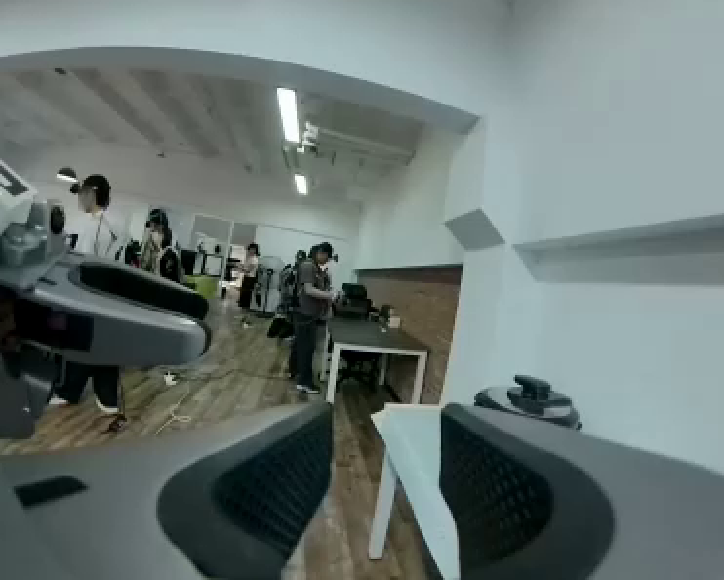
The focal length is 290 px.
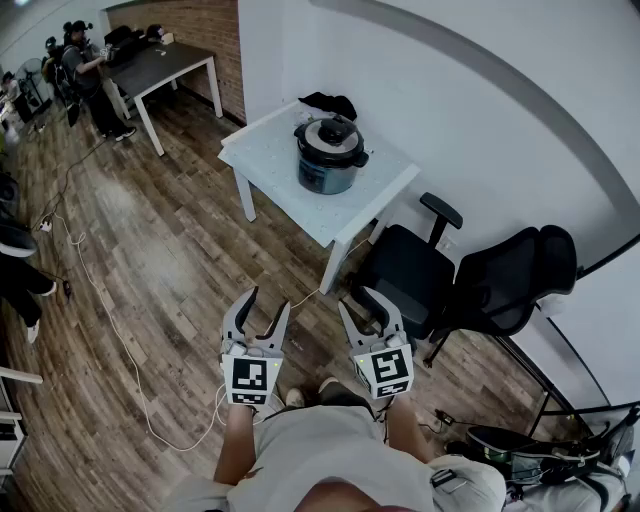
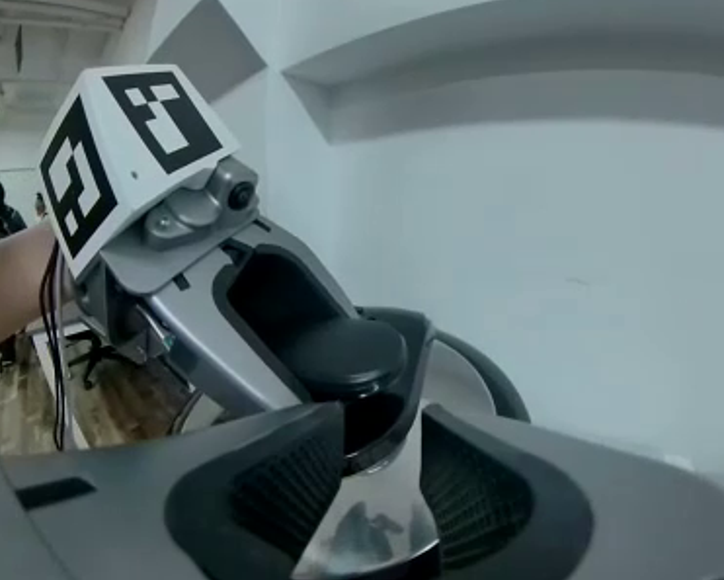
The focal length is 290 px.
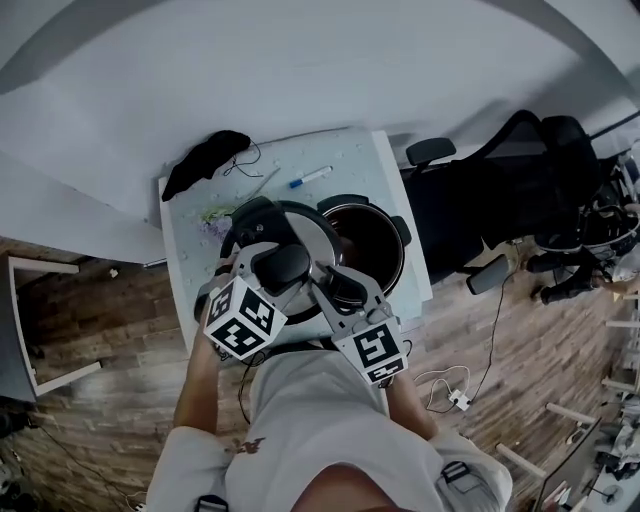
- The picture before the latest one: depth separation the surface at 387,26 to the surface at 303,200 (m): 0.29
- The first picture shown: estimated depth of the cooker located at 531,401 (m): 0.59
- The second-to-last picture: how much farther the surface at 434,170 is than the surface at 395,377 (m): 0.42
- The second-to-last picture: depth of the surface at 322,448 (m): 0.10
